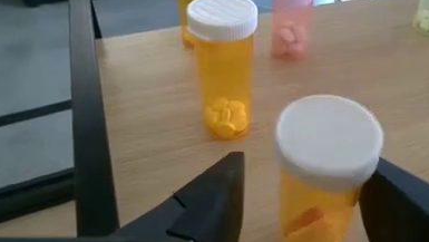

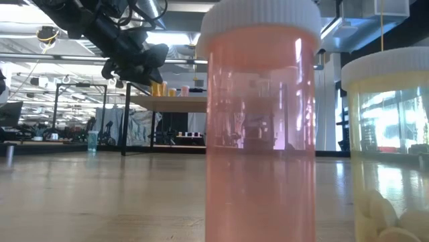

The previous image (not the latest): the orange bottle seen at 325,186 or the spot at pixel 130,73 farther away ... the spot at pixel 130,73
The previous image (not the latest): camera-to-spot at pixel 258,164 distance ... 6 in
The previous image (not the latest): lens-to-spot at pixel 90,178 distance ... 5 in
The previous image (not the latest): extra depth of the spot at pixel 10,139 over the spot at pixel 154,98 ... 51 in
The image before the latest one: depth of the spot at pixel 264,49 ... 9 in
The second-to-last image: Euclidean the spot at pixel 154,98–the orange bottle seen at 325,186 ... 5 in
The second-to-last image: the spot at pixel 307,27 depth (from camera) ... 8 in
